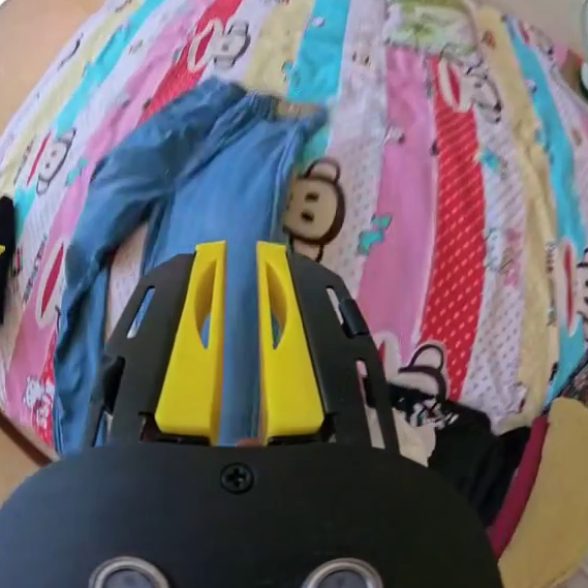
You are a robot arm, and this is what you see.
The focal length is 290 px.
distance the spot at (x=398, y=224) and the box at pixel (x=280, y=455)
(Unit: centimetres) not found
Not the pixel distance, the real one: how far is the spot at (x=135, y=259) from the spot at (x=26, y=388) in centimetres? approx. 36.8 centimetres
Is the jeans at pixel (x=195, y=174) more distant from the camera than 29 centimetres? yes
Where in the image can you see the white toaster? not in view
